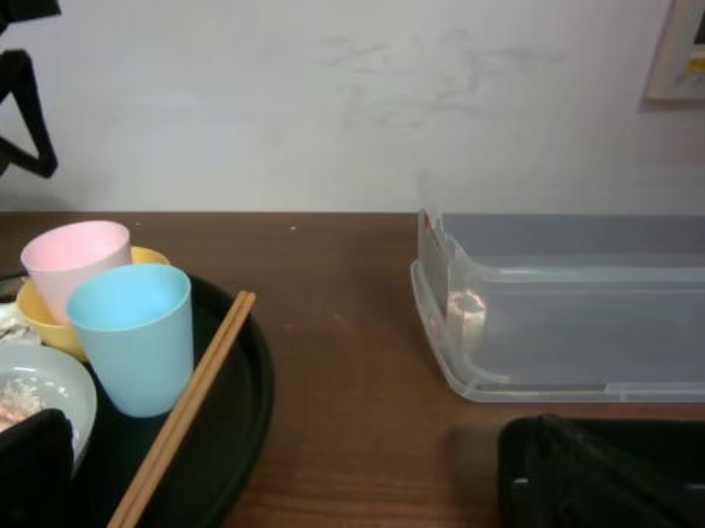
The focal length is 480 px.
(1) To bring the bowl located at (x=56, y=334) to the middle of the view, should the viewport pan right or left?
A) left
B) right
Solution: A
(2) If you counted objects on each side of the photo's vertical midline, which side's count, right or left, would include the bowl located at (x=56, y=334)?
A) left
B) right
Solution: A
